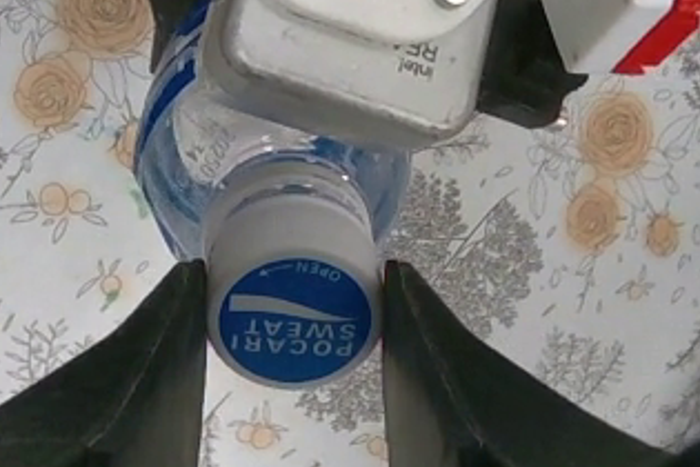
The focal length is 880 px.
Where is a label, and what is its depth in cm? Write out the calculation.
Location: (296, 319)
Edge pixels: (218, 321), (372, 321)
Size in the image = 372 - 218 = 154 px
True size ≈ 2.5 cm
Depth = focal length · true size / size in the image = 880 · 2.5 / 154 = 14.3 cm
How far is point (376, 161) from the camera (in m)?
0.16
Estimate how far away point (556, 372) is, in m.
0.41
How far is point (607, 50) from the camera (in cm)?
12.2
